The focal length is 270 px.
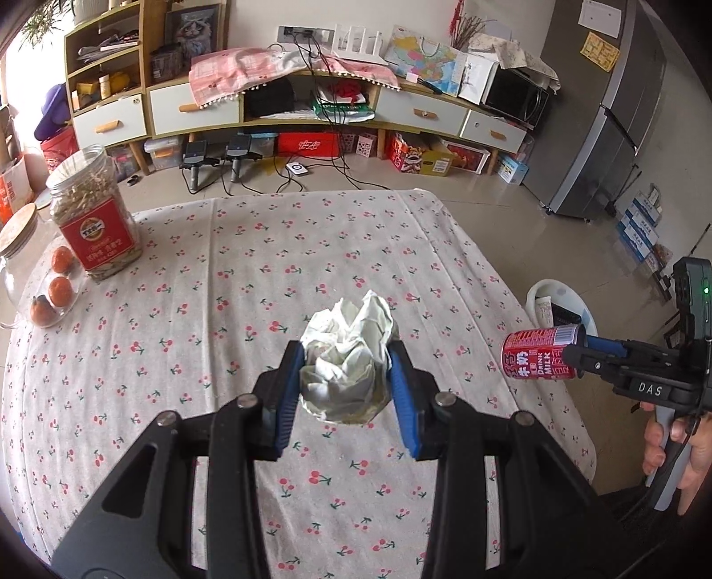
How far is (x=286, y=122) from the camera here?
3.113ft

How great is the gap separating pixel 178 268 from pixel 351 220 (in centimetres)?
24.0

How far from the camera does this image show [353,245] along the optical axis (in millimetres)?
353

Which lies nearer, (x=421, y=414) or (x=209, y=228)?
(x=421, y=414)

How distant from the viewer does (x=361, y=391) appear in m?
0.10

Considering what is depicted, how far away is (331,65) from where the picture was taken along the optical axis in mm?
808

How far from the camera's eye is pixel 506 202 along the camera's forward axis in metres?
1.25

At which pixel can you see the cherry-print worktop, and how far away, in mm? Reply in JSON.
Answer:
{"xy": [276, 249], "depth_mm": 328}

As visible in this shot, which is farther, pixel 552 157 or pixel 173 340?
pixel 552 157

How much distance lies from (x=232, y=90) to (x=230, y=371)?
97.5cm

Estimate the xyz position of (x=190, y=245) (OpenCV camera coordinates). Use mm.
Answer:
(-194, -44, 304)

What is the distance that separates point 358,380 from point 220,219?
32.1cm

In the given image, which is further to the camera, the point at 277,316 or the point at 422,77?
the point at 422,77

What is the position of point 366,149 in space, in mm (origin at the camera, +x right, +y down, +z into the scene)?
(107, -621, 1203)

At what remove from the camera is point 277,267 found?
31.0 centimetres

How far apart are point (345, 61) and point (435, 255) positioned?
97.6 cm

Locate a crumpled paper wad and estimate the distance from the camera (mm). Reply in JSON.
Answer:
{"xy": [349, 352], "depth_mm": 109}

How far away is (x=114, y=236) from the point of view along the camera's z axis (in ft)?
0.76

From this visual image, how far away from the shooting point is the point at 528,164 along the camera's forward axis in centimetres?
136.5
